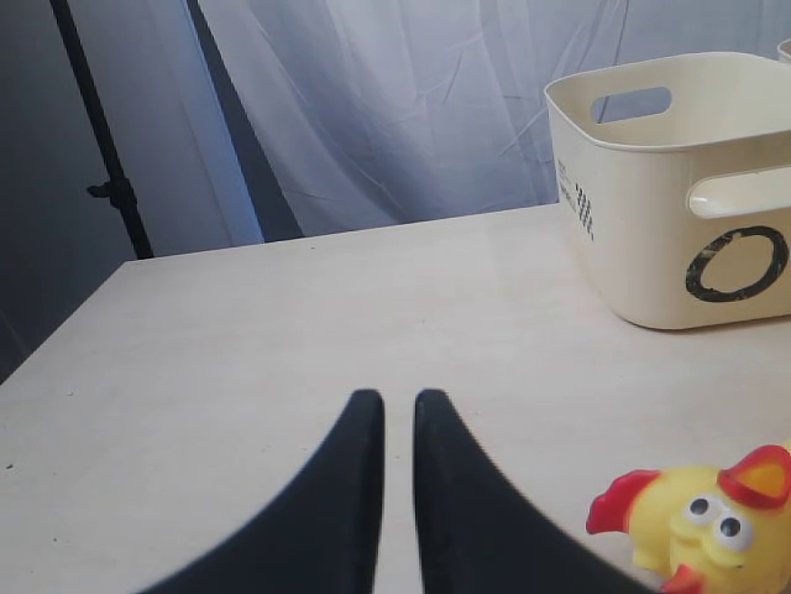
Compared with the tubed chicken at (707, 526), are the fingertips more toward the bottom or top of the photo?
The fingertips are nearer the top of the photo than the tubed chicken at (707, 526).
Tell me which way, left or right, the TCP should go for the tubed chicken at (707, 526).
From what I can see, right.
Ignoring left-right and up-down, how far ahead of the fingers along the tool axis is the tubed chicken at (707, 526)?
8.2 centimetres more.
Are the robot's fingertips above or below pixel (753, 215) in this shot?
In the shot, the robot's fingertips are below pixel (753, 215).
